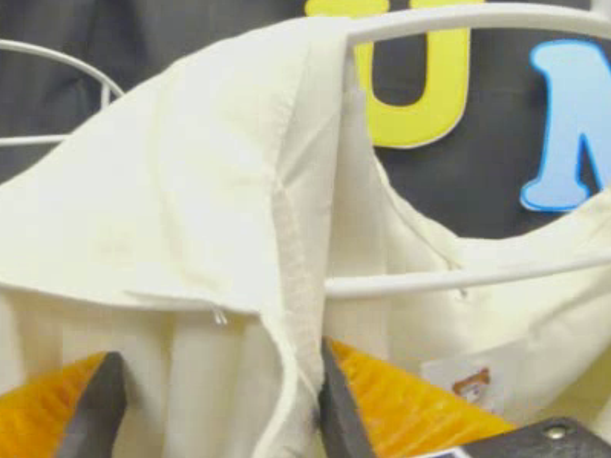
Taking depth into account, the point at column 175, row 441 and the cream shirt at column 210, row 210 are 9 centimeters apart.
Measured in 3D, the distance from the point at column 337, row 26 to the point at column 31, row 69 is 103 centimeters.
The cream shirt at column 210, row 210 is at a depth of 9 centimeters.
The depth at the point at column 31, row 69 is 88 centimeters.
The distance from the camera to the point at column 193, row 153 is 10 centimeters.
The point at column 337, row 26 sits 11 centimeters from the camera.
The point at column 46, row 362 lies at roughly 13 centimeters from the camera.
